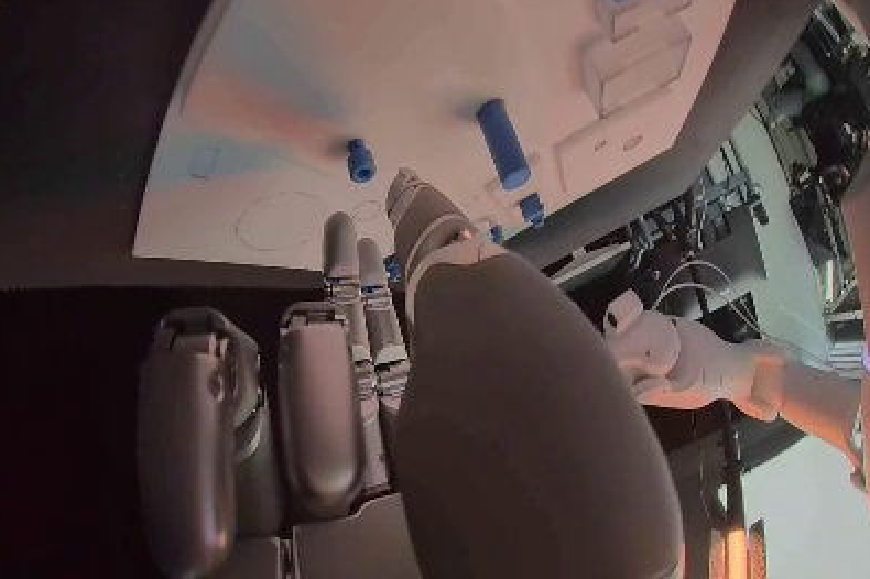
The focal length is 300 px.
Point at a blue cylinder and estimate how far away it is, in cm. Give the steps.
Position in the image: (501, 137)
Edges: (487, 104), (519, 186)
Apparent size = √((519 − 487)² + (186 − 104)²) = 88 px
Physical size ≈ 4.4 cm
Distance = focal length × physical size / apparent size = 300 × 4.4 / 88 = 15.0 cm
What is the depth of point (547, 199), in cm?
31.1
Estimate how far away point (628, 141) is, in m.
0.241
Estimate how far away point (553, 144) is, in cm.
21.9
